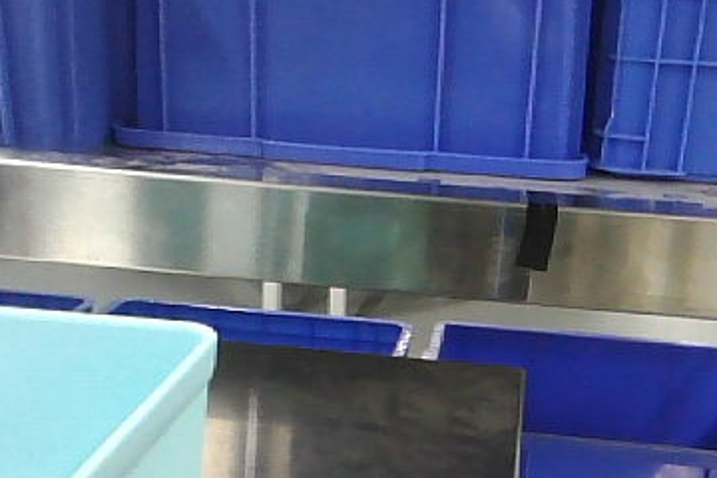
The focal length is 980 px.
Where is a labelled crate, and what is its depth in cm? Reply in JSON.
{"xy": [331, 36], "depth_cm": 71.4}
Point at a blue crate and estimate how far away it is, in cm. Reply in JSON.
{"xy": [690, 461], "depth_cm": 106.0}
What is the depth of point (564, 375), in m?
1.29
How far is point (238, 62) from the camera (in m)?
0.72
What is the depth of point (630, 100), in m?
0.72
